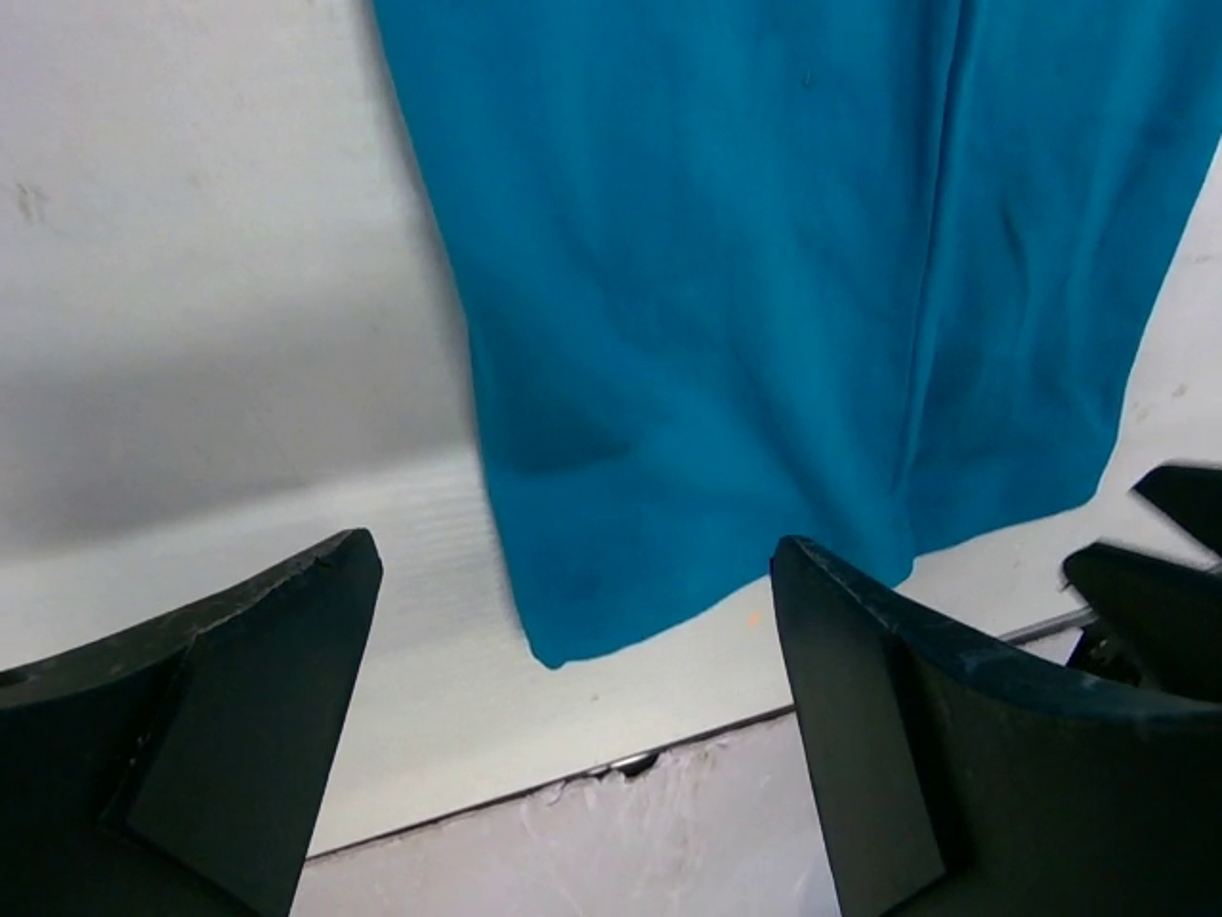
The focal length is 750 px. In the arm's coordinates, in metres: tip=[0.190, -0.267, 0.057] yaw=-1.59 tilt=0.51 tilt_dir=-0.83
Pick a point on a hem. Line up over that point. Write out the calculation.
Hem: pixel (655, 623)
Going straight down, the gripper lands at: (516, 460)
Error right in the picture ≈ 0.037 m
Error up in the picture ≈ -0.062 m
Picture right, in the arm's axes = (cos(yaw), sin(yaw)) = (cos(-1.59), sin(-1.59)) = (-0.019, -1.000)
Picture up, in the arm's axes = (-sin(yaw), cos(yaw)) = (1.000, -0.019)
Move = error right * picture right + error up * picture up = 0.037 * (-0.019, -1.000) + (-0.062) * (1.000, -0.019) = (-0.063, -0.036) m
New position = tip + move = (0.190, -0.267) + (-0.063, -0.036) = (0.127, -0.303) m
Distance to move = sqrt((-0.063)^2 + (-0.036)^2) = 0.073 m
Lined up to begin with (within 0.02 m)? 0.073 >= 0.02, so no
